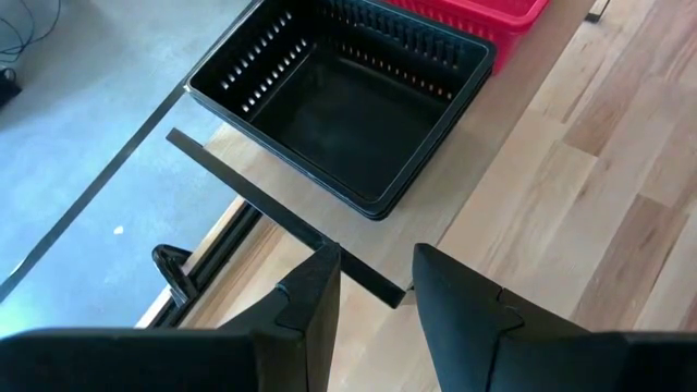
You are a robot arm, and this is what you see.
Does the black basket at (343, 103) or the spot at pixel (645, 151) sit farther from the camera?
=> The spot at pixel (645, 151).
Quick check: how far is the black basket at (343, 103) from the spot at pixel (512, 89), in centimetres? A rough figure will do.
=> 12 centimetres.
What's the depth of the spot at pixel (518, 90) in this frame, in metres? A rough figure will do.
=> 0.24 metres.
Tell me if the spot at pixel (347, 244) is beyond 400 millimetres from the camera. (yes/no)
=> No.
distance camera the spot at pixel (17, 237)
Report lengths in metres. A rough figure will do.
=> 1.64 metres.
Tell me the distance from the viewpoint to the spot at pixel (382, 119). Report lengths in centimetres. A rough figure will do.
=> 25 centimetres.
